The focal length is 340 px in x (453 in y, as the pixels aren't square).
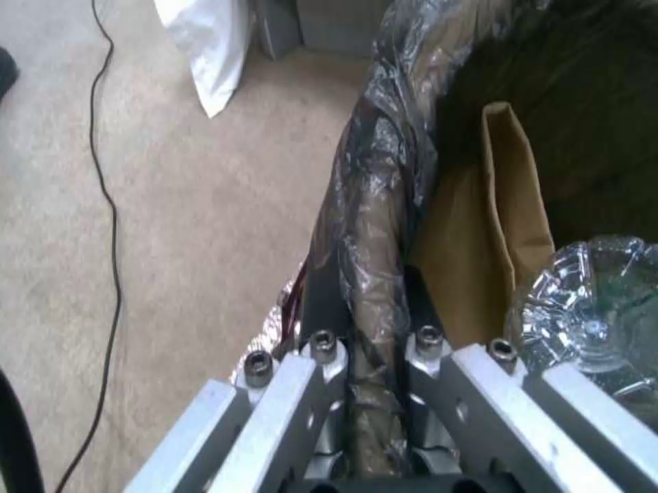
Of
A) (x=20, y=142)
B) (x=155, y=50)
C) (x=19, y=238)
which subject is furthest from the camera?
(x=155, y=50)

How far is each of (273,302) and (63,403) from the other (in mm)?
342

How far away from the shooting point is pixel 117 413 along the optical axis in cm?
49.9

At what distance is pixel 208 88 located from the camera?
78.7 cm

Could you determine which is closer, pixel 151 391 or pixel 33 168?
pixel 151 391

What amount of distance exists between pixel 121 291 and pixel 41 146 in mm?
427

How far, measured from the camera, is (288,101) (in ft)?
2.621

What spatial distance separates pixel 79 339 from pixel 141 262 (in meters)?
0.135

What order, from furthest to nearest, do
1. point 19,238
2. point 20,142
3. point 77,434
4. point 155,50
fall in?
point 155,50, point 20,142, point 19,238, point 77,434

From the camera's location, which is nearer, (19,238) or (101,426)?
(101,426)

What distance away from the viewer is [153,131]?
77.8cm

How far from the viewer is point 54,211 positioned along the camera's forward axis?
0.685 metres

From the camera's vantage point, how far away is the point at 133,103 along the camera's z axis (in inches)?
32.64

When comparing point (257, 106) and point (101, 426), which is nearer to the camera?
point (101, 426)

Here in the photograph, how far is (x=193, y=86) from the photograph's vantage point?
2.783 ft

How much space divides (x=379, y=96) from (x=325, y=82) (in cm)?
73.9

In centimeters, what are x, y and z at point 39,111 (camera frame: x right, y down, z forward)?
(-73.0, -26.1, 83.6)

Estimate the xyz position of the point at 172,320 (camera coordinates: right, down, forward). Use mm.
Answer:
(-262, 92, 563)

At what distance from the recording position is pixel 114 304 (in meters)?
0.582

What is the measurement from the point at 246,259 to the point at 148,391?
0.221 meters

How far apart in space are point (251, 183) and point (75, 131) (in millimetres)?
476

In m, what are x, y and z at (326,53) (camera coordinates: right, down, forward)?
(-0.001, -0.385, 0.877)

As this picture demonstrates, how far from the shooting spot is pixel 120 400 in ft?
1.663
